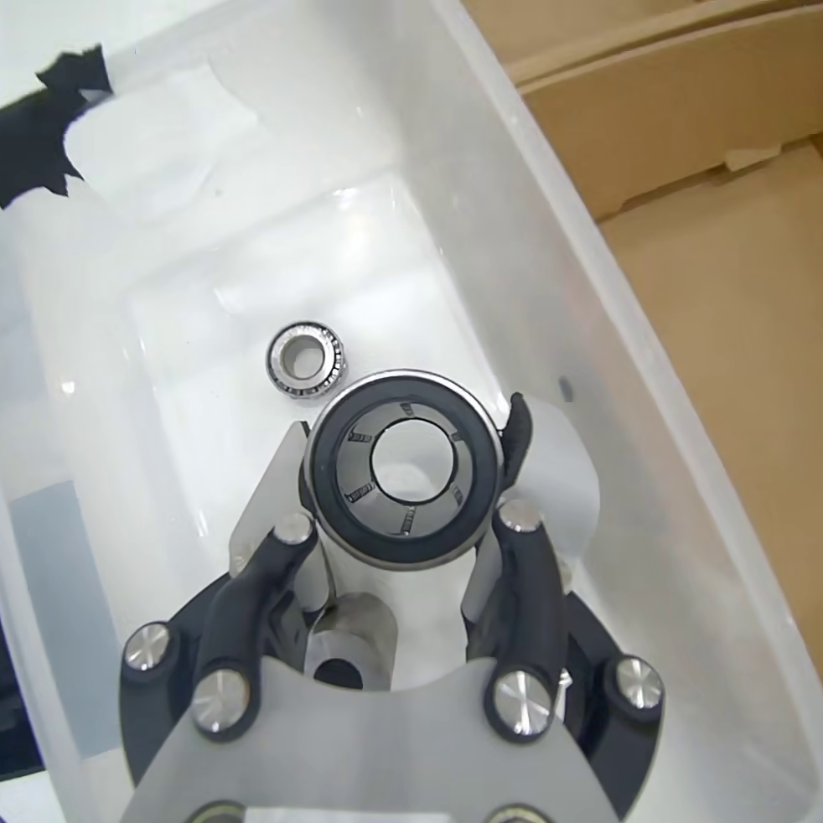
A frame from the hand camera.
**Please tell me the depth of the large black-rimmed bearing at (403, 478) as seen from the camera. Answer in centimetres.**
18.4 centimetres or so.

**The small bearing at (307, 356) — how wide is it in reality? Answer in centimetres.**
I'd put it at 3.7 centimetres.

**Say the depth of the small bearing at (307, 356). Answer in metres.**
It's 0.197 metres away.

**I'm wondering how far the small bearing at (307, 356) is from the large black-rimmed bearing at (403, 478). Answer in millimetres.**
The distance is about 76 millimetres.

